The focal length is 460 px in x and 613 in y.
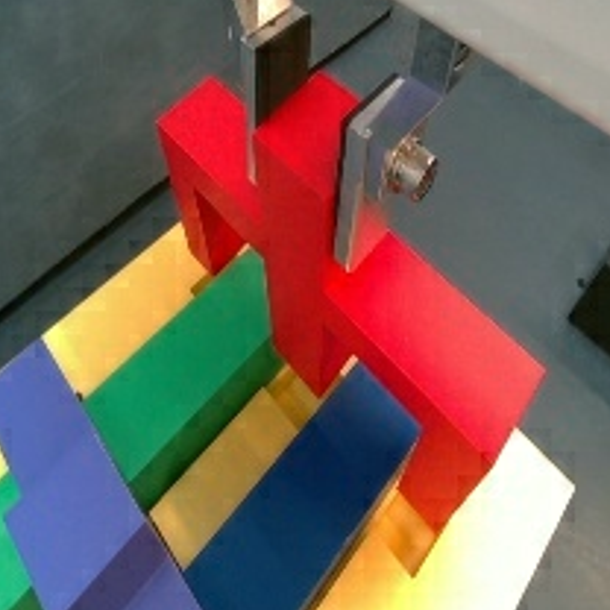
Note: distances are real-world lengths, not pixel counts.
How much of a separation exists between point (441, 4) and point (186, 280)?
0.700ft

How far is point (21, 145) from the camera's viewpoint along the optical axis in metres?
0.302

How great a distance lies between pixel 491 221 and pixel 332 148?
275 mm

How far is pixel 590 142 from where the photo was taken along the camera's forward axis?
1.369 feet

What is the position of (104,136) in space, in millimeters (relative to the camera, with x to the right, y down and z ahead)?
(-149, -94, 332)

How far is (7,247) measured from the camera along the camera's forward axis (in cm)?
30.1

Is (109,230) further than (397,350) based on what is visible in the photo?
Yes

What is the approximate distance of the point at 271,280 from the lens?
17.8cm

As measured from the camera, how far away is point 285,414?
252 mm

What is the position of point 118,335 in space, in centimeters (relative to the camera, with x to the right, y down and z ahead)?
(-10.0, 1.2, 24.3)

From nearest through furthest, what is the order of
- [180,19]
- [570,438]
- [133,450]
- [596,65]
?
[596,65]
[133,450]
[570,438]
[180,19]

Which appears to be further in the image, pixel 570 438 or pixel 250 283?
pixel 570 438

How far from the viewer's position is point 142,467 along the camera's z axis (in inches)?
7.32

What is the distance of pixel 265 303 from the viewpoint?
8.85 inches

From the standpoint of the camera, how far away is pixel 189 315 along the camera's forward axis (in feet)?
0.716

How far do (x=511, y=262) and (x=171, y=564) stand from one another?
0.963 feet

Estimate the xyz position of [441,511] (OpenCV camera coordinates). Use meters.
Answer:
(0.050, 0.057, 0.172)

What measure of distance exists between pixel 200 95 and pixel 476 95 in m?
0.335

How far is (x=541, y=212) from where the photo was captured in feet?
1.231

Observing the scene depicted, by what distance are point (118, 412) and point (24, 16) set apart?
9.34 inches

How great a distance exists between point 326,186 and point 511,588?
0.159 metres

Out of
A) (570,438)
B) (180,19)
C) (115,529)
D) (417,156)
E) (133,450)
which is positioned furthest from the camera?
(180,19)
